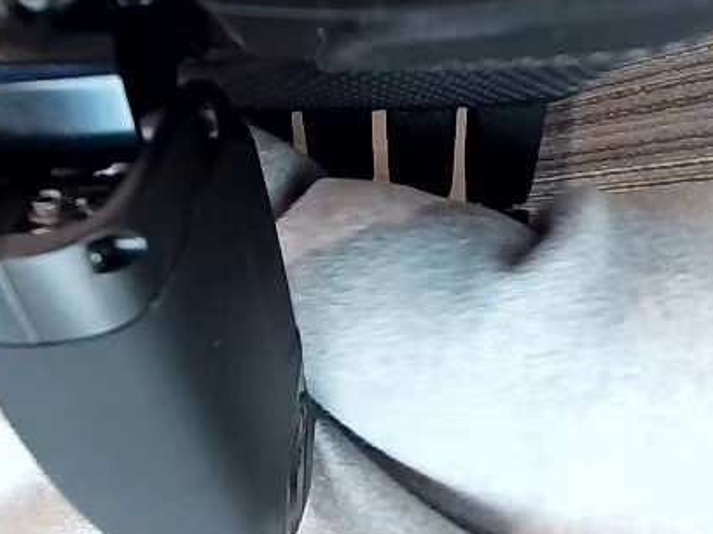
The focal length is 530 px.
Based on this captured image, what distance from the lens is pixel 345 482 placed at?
10.5 centimetres

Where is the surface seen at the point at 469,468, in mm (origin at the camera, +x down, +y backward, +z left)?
(37, -97, -21)

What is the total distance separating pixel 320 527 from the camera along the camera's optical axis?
0.105 m

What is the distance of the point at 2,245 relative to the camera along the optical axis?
0.045 metres

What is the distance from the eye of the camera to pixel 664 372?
3.57 inches

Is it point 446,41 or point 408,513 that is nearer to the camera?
point 446,41

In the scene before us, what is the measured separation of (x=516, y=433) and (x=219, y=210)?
66 millimetres

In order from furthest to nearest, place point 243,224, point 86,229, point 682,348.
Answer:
point 682,348, point 243,224, point 86,229

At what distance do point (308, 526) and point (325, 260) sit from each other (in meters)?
0.053

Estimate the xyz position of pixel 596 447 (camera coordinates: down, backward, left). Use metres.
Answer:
(0.031, -0.092, -0.041)

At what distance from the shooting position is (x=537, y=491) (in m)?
0.096

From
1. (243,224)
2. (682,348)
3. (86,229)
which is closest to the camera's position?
(86,229)

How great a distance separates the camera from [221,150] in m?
0.061

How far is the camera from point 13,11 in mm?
48

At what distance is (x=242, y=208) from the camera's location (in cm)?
6.6

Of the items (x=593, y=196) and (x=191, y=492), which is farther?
(x=593, y=196)

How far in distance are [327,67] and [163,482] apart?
0.053 m

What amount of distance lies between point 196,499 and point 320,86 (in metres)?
0.059

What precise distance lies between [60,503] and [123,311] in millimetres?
93

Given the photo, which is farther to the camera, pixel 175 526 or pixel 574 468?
pixel 574 468

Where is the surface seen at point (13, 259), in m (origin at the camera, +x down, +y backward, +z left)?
(-0.001, -0.044, 0.029)

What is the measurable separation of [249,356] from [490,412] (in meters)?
0.047

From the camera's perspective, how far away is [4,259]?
44 millimetres
